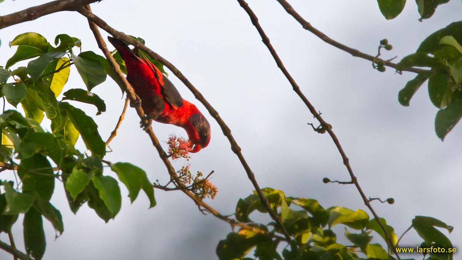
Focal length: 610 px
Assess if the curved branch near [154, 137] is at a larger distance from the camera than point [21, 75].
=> yes
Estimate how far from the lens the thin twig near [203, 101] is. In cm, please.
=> about 91.1 cm
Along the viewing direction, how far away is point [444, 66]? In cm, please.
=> about 70.2 cm
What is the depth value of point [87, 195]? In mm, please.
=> about 704 mm
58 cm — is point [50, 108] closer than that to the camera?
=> no
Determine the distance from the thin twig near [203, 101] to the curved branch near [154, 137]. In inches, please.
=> about 6.4 in
